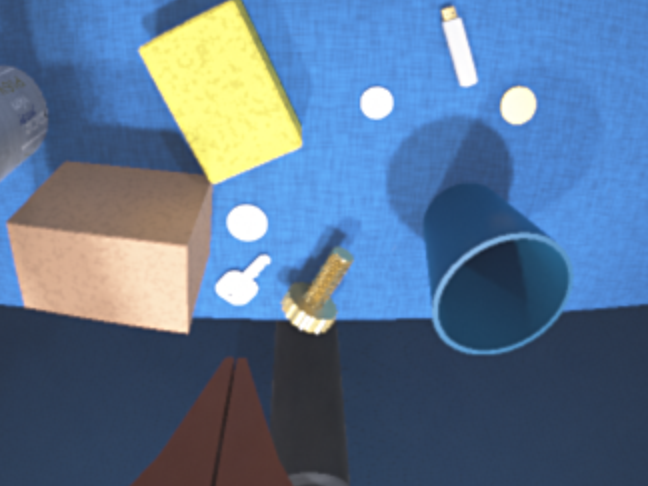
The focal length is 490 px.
[request] Camera-to-bolt at (315, 299) range (millimetres)?
[reply] 330
[request] Camera-to-sponge at (225, 91) range (millimetres)?
[reply] 245
[request] Camera-to-coin at (377, 103) range (millimetres)?
[reply] 284
[request] Camera-to-point (469, 263) range (millimetres)?
[reply] 337
